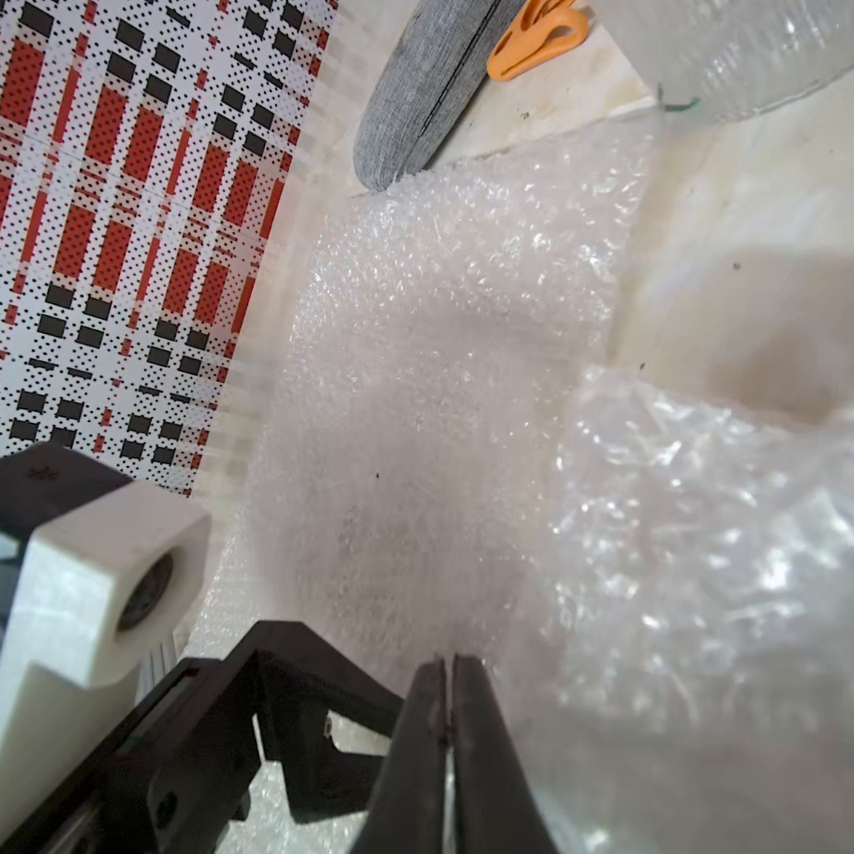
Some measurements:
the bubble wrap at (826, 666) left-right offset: 7.8 centimetres to the right
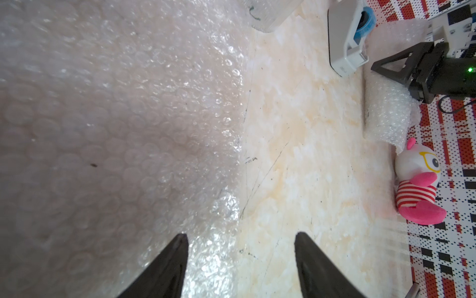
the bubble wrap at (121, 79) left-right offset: 7.5 centimetres to the left
